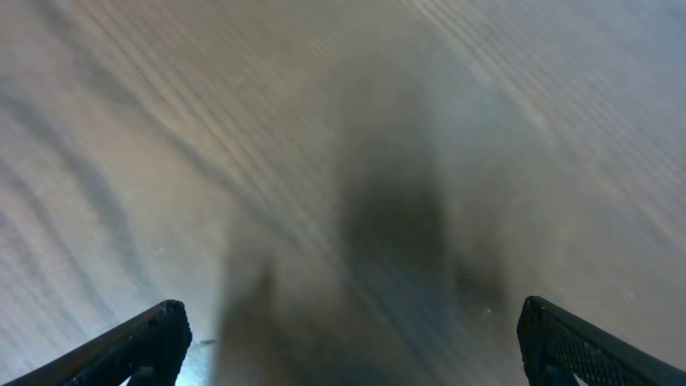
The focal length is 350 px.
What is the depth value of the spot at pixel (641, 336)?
8.1 inches

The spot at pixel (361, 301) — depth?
7.0 inches

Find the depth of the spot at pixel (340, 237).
7.3 inches

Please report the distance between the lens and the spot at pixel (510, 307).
7.6 inches

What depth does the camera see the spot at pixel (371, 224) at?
7.6 inches

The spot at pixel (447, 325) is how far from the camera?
7.2 inches

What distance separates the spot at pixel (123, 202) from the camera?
6.6 inches

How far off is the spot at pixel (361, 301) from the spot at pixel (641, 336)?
6.8 inches

